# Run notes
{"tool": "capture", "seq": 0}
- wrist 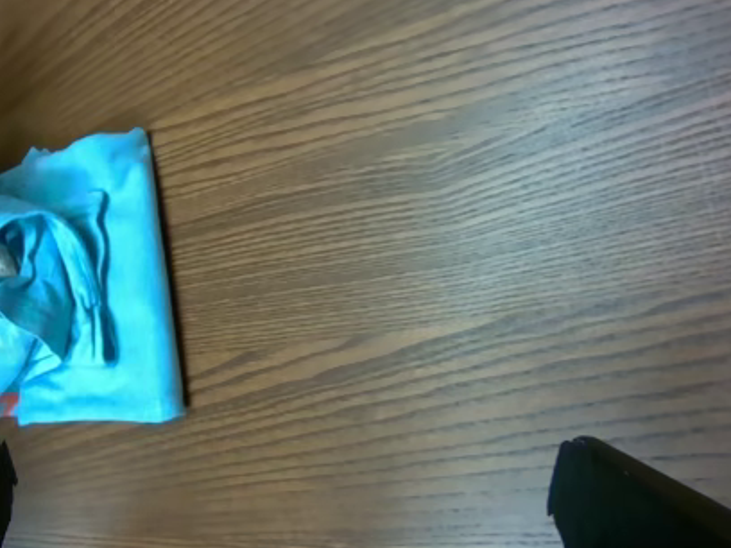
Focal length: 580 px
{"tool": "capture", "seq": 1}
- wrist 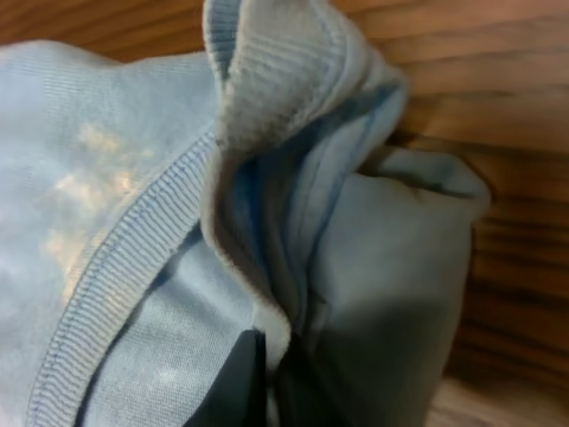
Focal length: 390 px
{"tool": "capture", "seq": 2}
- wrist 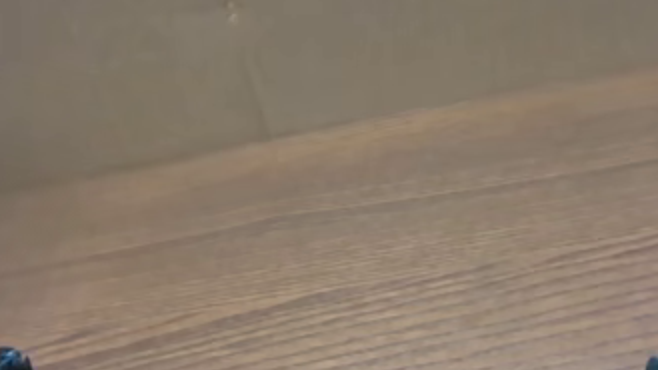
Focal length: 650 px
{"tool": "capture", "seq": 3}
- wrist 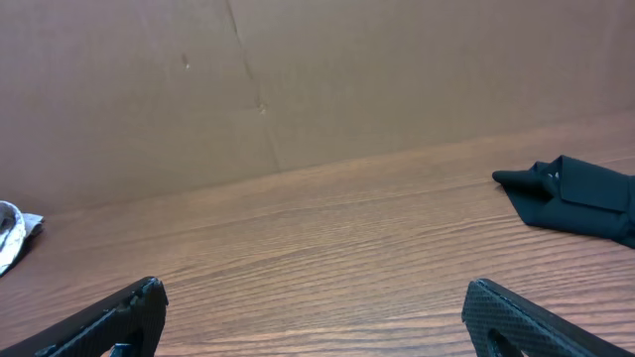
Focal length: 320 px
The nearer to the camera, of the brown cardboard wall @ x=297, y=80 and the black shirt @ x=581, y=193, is the black shirt.
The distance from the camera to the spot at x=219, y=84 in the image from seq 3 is 0.57 m.
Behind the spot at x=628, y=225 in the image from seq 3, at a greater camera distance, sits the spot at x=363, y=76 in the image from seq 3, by 0.25 m.
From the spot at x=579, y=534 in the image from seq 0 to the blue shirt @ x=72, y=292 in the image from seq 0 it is 0.37 m.
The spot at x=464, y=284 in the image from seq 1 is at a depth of 0.09 m.
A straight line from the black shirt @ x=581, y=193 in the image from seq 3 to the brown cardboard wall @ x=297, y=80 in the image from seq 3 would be 0.43 m long.
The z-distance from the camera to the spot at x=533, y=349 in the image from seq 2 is 0.34 m.
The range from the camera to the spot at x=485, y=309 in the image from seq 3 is 0.08 m.
